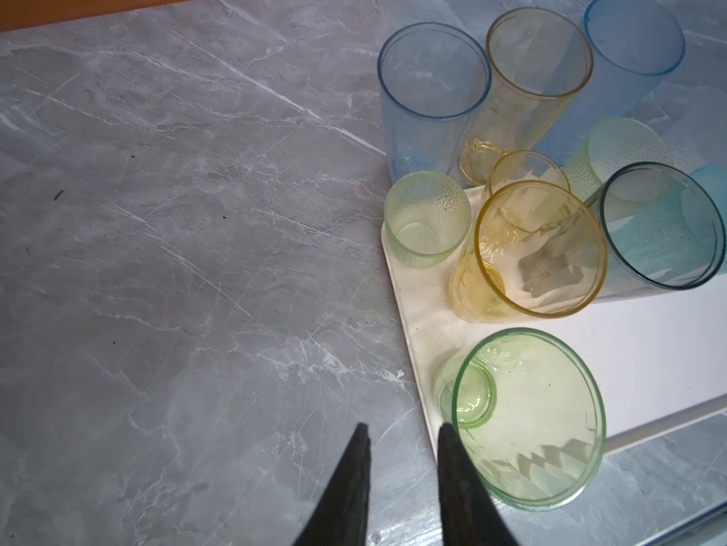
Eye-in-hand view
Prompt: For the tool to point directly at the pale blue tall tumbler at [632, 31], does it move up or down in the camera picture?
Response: up

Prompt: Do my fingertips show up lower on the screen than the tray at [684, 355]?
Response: yes

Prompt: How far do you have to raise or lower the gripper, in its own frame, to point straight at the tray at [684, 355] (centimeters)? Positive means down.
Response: 13.1

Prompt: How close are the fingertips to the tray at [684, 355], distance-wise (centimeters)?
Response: 36.9

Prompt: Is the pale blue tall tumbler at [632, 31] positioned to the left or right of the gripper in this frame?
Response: right

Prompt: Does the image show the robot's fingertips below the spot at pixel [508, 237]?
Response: yes

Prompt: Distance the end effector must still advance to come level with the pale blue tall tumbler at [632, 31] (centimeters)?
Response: 26.3

